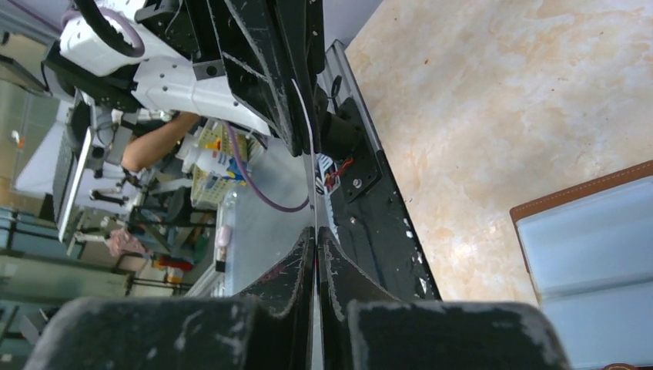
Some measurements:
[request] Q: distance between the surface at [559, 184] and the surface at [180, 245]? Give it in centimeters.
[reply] 367.5
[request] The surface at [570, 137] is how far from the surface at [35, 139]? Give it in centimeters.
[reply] 347.2
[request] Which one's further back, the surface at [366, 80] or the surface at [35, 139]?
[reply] surface at [35, 139]
